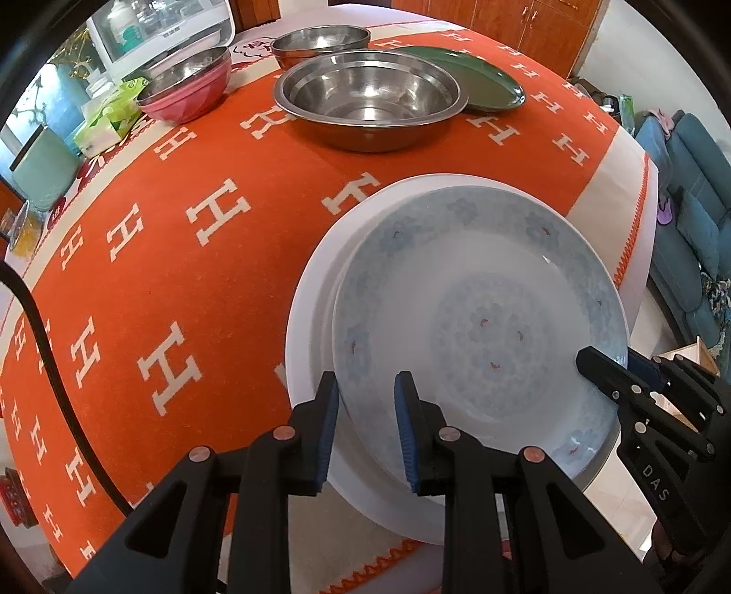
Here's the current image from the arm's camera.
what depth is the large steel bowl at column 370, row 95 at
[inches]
8.5
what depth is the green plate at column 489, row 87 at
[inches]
9.4
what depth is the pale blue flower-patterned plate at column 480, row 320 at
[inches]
5.9
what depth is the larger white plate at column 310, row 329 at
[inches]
5.5
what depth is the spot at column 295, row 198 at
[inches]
7.3
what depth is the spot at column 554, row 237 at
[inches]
5.9
